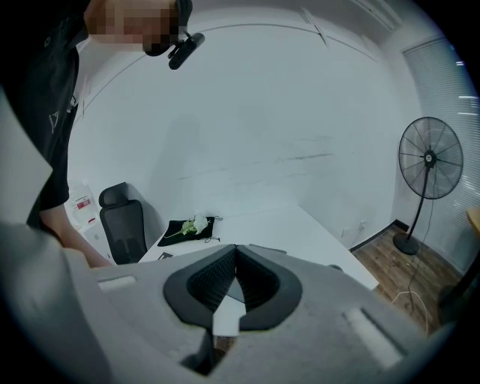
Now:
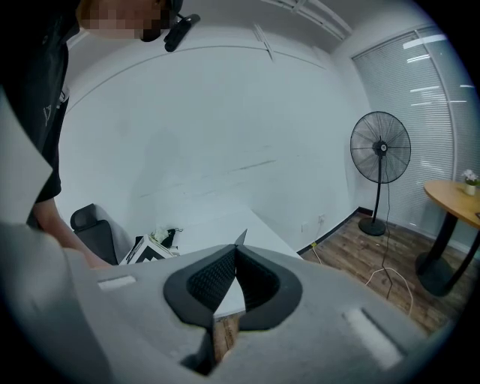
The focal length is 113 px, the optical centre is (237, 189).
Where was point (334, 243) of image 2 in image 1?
[367, 254]
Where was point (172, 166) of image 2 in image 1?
[218, 147]
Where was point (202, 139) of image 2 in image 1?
[255, 120]
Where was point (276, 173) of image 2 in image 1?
[330, 169]
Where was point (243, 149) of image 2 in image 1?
[299, 137]
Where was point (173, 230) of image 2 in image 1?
[212, 218]
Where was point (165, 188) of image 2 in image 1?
[208, 172]
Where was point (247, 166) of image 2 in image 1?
[302, 156]
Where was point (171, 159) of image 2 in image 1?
[218, 140]
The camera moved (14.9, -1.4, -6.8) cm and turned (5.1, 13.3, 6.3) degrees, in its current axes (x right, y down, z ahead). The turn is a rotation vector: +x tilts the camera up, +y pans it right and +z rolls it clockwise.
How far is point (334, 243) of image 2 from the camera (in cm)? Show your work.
In image 1: (367, 254)
Lens distortion: too large to triangulate
Depth ≈ 106.6 cm
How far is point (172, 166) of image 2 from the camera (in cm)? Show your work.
In image 1: (218, 147)
Lens distortion: too large to triangulate
Depth ≈ 66.5 cm
